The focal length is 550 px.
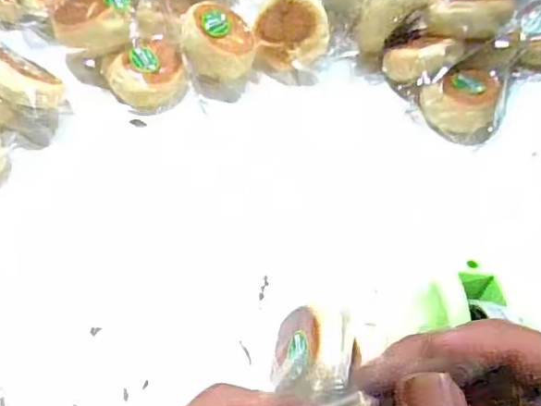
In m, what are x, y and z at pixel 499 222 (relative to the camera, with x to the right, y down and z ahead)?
(0.245, 0.024, 0.629)

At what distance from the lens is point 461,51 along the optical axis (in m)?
0.683

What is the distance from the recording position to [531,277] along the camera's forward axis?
1.958 feet

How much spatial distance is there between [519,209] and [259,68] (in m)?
0.334

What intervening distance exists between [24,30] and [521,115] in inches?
23.62

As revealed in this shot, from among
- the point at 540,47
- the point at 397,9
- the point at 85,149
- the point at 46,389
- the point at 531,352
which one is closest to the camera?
the point at 531,352

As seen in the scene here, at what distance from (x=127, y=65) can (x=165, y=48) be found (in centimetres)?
5.1

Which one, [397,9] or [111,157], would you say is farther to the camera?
[397,9]

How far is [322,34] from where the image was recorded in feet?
2.196

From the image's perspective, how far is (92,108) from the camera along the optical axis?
0.609 meters

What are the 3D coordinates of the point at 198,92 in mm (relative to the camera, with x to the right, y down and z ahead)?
(-87, -126, 644)

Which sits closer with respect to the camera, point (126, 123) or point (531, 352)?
point (531, 352)

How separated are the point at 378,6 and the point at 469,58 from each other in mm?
122

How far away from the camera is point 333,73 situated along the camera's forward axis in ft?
2.312

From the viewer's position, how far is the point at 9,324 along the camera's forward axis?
0.469m

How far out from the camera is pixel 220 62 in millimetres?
624

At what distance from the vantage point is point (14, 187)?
21.30 inches

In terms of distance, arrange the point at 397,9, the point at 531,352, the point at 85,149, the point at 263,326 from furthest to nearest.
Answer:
the point at 397,9, the point at 85,149, the point at 263,326, the point at 531,352

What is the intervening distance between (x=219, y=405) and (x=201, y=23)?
0.521 m

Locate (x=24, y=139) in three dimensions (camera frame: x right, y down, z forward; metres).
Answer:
(-0.256, -0.066, 0.549)

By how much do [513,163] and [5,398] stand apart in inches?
23.26

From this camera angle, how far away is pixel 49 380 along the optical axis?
44.0 cm

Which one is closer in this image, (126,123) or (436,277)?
(436,277)
